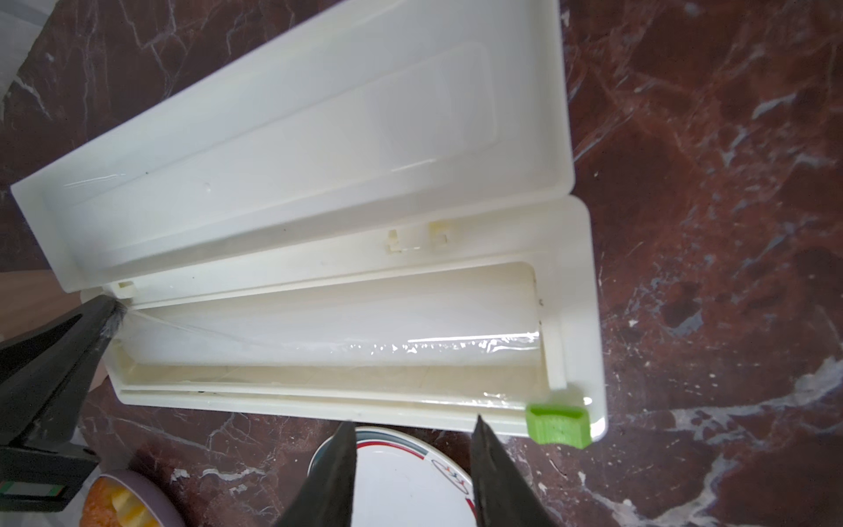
the green slider ahead of fingertips along the gripper's axis: 1.4 centimetres
gripper lateral delta to the green slider: right by 5.4 centimetres
up-down alignment to the plate @ column 414, row 487, tool frame: down by 18.3 centimetres
fingers to the plate @ column 414, row 487 forward along the gripper's axis: 8.5 centimetres
the plate @ column 414, row 487 lateral offset from jaws: right by 0.1 centimetres
